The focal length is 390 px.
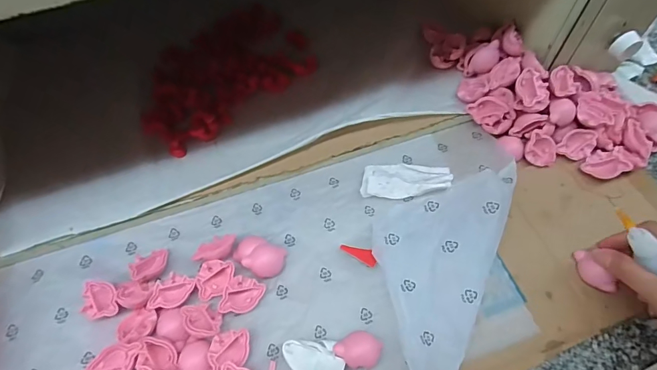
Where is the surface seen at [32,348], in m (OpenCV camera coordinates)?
(-0.231, 0.128, 0.305)

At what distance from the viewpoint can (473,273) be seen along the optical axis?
293 mm

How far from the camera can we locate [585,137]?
0.375 meters

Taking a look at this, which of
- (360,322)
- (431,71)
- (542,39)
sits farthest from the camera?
(431,71)

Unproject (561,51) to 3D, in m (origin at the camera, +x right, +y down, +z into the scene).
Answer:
(0.220, -0.125, 0.369)

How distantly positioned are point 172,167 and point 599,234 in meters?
0.393

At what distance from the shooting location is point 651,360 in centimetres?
29.9

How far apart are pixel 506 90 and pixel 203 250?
0.319 m

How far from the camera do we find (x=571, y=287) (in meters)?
0.320

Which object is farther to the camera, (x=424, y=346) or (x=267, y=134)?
(x=267, y=134)

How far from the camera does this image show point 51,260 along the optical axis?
346 mm

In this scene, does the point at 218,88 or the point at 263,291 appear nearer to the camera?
the point at 263,291

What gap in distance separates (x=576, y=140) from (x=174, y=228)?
1.279 ft

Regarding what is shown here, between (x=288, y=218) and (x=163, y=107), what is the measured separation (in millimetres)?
182

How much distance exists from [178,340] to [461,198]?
0.250 metres

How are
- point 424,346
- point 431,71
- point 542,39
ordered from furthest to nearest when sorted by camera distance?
point 431,71 > point 542,39 > point 424,346

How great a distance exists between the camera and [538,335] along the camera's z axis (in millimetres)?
304

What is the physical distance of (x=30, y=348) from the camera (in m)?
0.306

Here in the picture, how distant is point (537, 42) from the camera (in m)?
0.383

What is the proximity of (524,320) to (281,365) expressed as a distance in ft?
0.633

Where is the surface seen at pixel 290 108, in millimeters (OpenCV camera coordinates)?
(-39, -79, 405)

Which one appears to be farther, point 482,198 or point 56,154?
point 56,154

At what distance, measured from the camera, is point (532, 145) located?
372 millimetres
